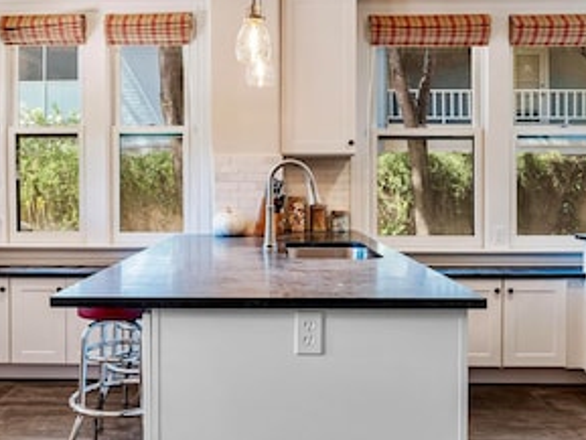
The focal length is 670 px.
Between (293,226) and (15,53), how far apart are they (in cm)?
223

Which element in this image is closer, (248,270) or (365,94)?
(248,270)

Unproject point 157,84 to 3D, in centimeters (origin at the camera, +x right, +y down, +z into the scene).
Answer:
(-92, -92, 445)

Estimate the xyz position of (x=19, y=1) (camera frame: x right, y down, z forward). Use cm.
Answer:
(-183, -146, 435)

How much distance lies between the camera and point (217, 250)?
121 inches

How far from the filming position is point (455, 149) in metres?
4.54

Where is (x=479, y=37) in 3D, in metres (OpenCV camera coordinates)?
(1.20, -1.18, 4.40)

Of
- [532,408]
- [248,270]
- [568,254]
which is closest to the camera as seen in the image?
[248,270]

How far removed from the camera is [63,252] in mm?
4435

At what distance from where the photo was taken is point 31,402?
3750mm

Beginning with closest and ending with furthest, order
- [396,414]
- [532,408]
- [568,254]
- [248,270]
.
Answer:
[396,414]
[248,270]
[532,408]
[568,254]

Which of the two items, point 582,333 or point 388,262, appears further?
point 582,333

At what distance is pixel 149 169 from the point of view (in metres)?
4.47

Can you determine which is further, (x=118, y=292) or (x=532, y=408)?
(x=532, y=408)

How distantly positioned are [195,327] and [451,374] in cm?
67

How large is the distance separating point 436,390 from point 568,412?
7.74 ft

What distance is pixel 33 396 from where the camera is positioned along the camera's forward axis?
3869 mm

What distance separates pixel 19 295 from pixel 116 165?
1.04 m

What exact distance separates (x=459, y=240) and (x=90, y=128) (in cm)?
256

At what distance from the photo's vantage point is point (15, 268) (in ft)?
13.9

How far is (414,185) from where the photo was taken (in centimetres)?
455

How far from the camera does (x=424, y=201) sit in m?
4.56

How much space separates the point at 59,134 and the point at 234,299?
315 cm
